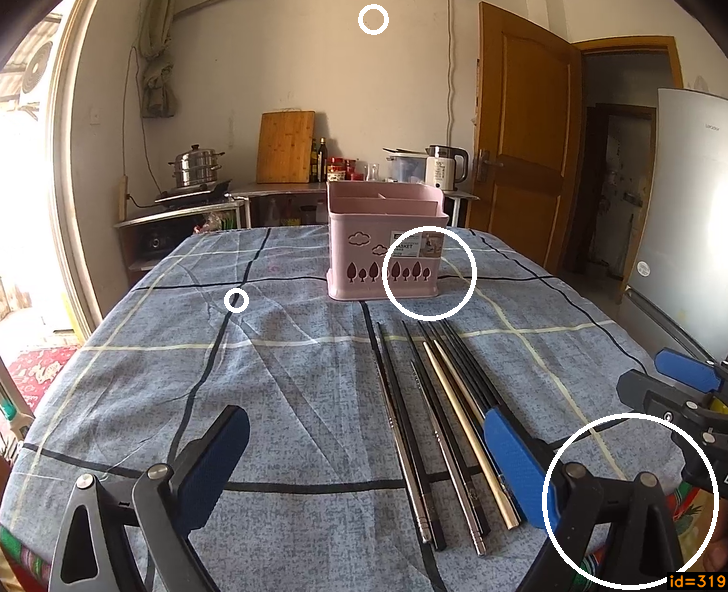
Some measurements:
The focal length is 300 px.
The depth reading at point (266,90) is 1.38 meters.
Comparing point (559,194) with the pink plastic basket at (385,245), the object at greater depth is point (559,194).
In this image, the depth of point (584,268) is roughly 2.73 meters.
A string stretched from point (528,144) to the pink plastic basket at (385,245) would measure 1.57 meters.
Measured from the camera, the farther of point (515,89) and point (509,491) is point (515,89).
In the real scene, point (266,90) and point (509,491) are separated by 1.94 meters, point to point.
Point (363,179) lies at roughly 1.62 meters from the camera.
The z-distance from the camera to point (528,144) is 1.36 meters.
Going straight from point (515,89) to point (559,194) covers 0.71 meters.
